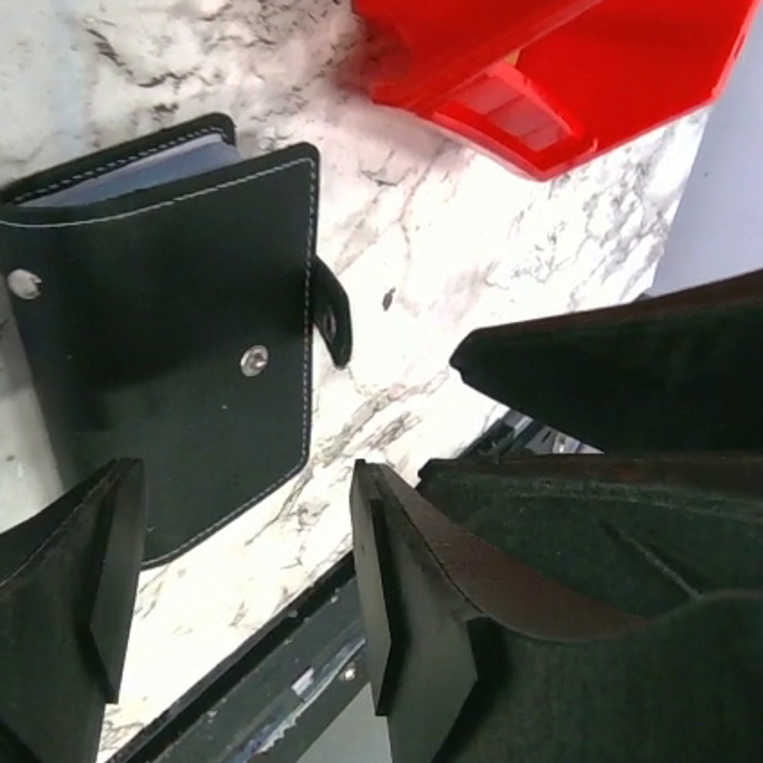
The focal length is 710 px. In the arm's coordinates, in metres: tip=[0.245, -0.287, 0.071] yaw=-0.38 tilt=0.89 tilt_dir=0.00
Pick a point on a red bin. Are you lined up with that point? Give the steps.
Red bin: pixel (547, 60)
Going straight down, the gripper lands at: (144, 417)
Gap right in the image ≈ 0.194 m
Gap up in the image ≈ 0.058 m
Image right, in the arm's axes = (cos(yaw), sin(yaw)) = (cos(-0.38), sin(-0.38)) = (0.929, -0.371)
Image up, in the arm's axes = (-sin(yaw), cos(yaw)) = (0.371, 0.929)
Move = gap right × image right + gap up × image up = 0.194 × (0.929, -0.371) + 0.058 × (0.371, 0.929) = (0.202, -0.018) m
New position = tip + move = (0.245, -0.287) + (0.202, -0.018) = (0.447, -0.305) m
Length of the move = √(0.202² + (-0.018)²) = 0.203 m
Lined up (within 0.02 m)? 0.203 ≥ 0.02, so no
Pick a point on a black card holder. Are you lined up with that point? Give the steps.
Black card holder: pixel (171, 288)
Going straight down, the gripper lands at: (144, 417)
Gap right in the image ≈ 0.010 m
Gap up in the image ≈ 0.031 m
Image right, in the arm's axes = (cos(yaw), sin(yaw)) = (cos(-0.38), sin(-0.38)) = (0.929, -0.371)
Image up, in the arm's axes = (-sin(yaw), cos(yaw)) = (0.371, 0.929)
Move = gap right × image right + gap up × image up = 0.010 × (0.929, -0.371) + 0.031 × (0.371, 0.929) = (0.021, 0.025) m
New position = tip + move = (0.245, -0.287) + (0.021, 0.025) = (0.266, -0.262) m
Length of the move = √(0.021² + 0.025²) = 0.033 m
Lined up (within 0.02 m)? 0.033 ≥ 0.02, so no
